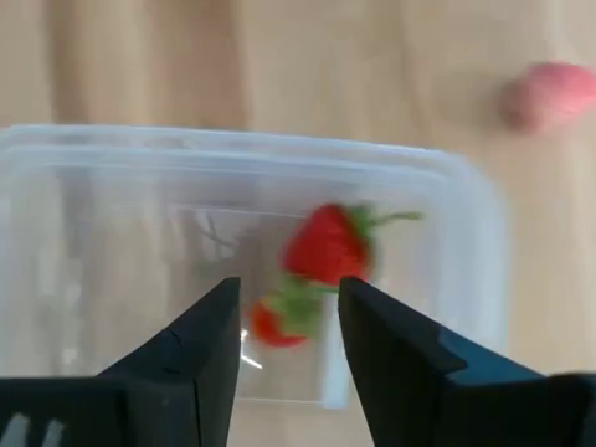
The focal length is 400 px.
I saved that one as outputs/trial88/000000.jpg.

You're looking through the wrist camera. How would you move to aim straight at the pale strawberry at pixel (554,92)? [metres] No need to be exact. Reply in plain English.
To line the gripper up with the pale strawberry at pixel (554,92), it should move 0.10 m to the right and 0.05 m up.
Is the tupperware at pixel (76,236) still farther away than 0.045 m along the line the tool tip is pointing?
yes
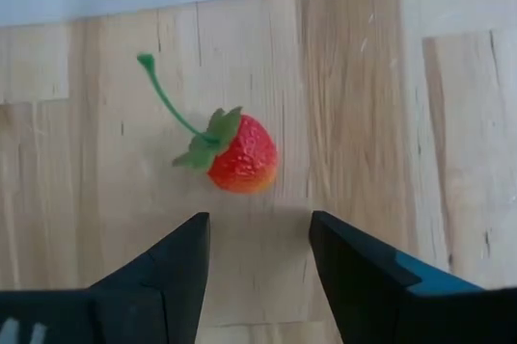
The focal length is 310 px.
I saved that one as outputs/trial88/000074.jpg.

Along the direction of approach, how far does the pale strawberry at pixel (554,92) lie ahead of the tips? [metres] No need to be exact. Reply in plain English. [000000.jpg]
Along the tool axis, the pale strawberry at pixel (554,92) sits beyond the tool tip by 0.06 m.
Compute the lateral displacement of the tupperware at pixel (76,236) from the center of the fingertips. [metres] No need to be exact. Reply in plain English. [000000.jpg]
For the fingers to line up with the tupperware at pixel (76,236), the hand should shift 0.09 m to the left.
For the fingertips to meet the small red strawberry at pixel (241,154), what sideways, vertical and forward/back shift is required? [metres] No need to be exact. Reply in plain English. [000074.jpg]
The TCP reaches the small red strawberry at pixel (241,154) after a tool-frame translation of 0.01 m to the left, 0.03 m up and 0.00 m back.
